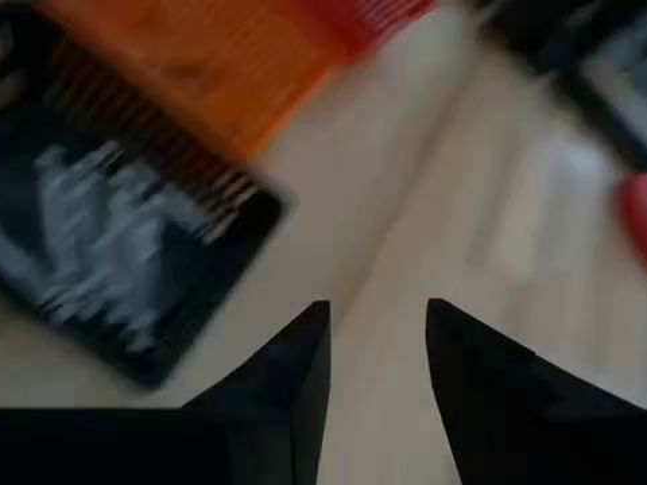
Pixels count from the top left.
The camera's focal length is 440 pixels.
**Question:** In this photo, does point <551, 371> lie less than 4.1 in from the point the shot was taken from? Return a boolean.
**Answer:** true

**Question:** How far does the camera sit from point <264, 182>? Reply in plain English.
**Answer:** 8.7 in, roughly.

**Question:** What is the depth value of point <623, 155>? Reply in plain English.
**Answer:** The depth is 21.5 in.

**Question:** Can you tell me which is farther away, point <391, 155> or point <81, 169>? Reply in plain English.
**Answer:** That's point <391, 155>.

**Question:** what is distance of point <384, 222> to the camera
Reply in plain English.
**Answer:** Maybe 12.4 in.

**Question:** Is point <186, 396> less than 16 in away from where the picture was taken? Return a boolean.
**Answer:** true

